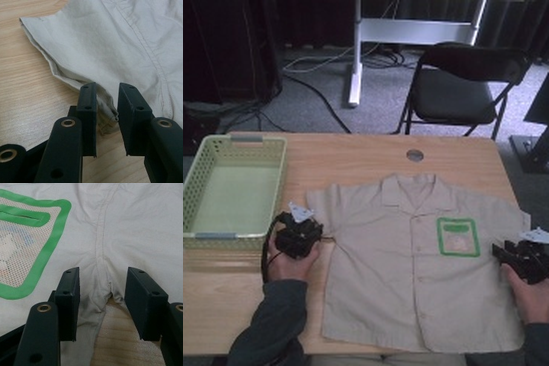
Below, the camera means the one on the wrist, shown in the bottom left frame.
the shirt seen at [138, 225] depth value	0.126 m
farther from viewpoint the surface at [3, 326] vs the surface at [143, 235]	the surface at [143, 235]
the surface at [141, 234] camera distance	0.118 m
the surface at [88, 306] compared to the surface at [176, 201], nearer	the surface at [88, 306]
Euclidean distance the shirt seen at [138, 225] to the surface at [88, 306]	0.072 m
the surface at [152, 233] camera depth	0.120 m
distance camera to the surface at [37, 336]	0.053 m
